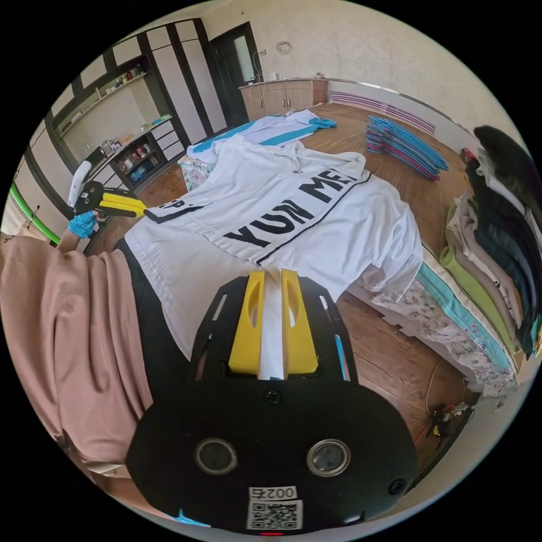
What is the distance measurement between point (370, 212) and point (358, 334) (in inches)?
32.12

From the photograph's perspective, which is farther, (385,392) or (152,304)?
(385,392)

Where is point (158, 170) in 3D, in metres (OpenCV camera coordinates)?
(-2.586, -2.302, 2.539)

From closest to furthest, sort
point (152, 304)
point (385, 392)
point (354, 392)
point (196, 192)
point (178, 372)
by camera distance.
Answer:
point (354, 392) → point (178, 372) → point (152, 304) → point (196, 192) → point (385, 392)

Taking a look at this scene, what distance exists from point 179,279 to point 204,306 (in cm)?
7.9

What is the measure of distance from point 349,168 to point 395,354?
113.2 cm

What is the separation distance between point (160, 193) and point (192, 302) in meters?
3.04

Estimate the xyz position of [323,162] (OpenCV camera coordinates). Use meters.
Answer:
(0.191, -0.416, 0.491)

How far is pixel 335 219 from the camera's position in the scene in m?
0.39

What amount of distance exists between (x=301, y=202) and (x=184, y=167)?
1.03 metres

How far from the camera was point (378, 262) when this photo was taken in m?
0.37

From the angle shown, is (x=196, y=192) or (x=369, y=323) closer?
(x=196, y=192)

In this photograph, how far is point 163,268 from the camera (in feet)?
0.86

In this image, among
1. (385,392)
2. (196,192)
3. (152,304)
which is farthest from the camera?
(385,392)

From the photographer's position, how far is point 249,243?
320mm

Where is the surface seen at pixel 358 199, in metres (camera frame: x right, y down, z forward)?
(0.261, -0.223, 0.409)

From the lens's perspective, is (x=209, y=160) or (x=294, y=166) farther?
(x=209, y=160)

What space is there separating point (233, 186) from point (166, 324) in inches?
19.88

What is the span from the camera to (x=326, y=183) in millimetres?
445

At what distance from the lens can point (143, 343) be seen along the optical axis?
0.18m

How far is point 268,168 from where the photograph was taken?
54.1 cm

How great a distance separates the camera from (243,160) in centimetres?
59.3

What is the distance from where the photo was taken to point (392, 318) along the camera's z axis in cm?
79.7
